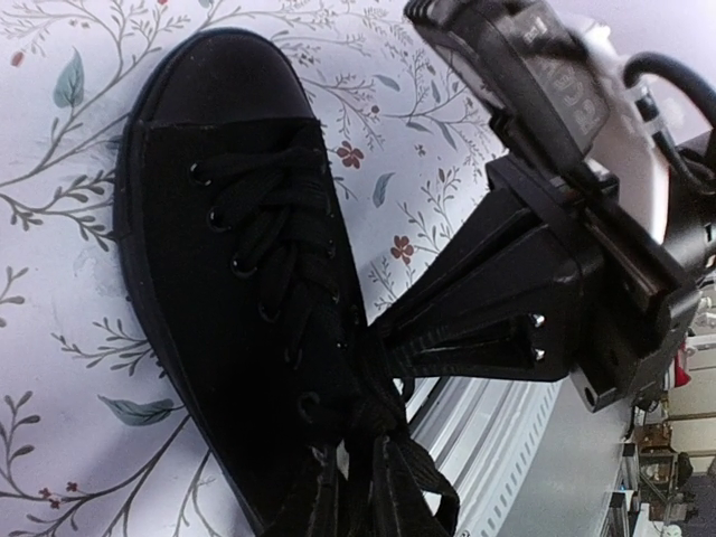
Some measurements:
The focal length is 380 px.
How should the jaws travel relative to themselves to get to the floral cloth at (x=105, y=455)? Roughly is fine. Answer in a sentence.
Getting the fingertips onto the floral cloth requires moving 90 millimeters to the left, 21 millimeters down and 3 millimeters forward.
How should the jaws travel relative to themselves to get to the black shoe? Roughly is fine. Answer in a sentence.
Getting the fingertips onto the black shoe requires moving 36 millimeters to the left, 36 millimeters up and 41 millimeters forward.
